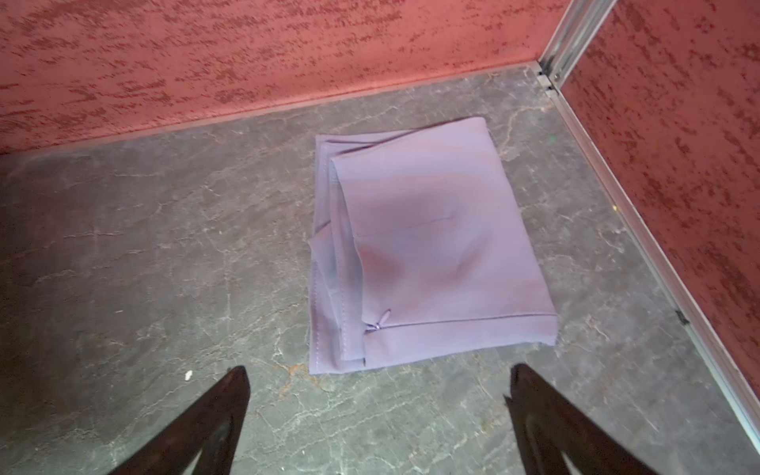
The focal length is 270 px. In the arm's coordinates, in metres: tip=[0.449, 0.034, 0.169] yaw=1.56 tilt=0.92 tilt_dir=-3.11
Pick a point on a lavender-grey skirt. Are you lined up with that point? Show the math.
Lavender-grey skirt: at (431, 246)
Going straight down, the gripper lands at: (387, 377)
Gap right in the image ≈ 0.042 m
Gap up in the image ≈ 0.100 m
Image right, in the arm's axes = (cos(yaw), sin(yaw)) = (cos(1.56), sin(1.56)) = (0.011, 1.000)
Image up, in the arm's axes = (-sin(yaw), cos(yaw)) = (-1.000, 0.011)
Move = gap right × image right + gap up × image up = 0.042 × (0.011, 1.000) + 0.100 × (-1.000, 0.011) = (-0.100, 0.043) m
New position = tip + move = (0.449, 0.034) + (-0.100, 0.043) = (0.349, 0.077) m
Length of the move = √((-0.100)² + 0.043²) = 0.109 m
Lined up (within 0.02 m)? 0.109 ≥ 0.02, so no
